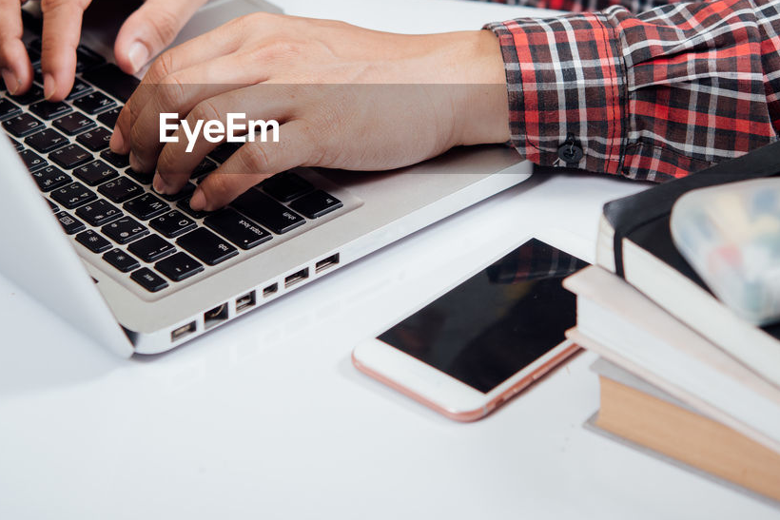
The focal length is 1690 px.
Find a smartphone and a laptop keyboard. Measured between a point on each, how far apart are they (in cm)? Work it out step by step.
Smartphone: pixel (480, 336), depth ≈ 72.1 cm
Laptop keyboard: pixel (126, 194), depth ≈ 80.0 cm
Gap in the image plane ≈ 17.0 cm
Depth gap = 80.0 − 72.1 = 7.9 cm
Distance = √(gap in the image plane² + depth gap²) = √(17.0² + 7.9²) = 18.7 cm
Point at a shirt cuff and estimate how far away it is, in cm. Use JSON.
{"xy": [565, 90], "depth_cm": 83.7}
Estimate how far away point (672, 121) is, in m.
0.840
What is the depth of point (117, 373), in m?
0.718
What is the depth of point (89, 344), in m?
0.732
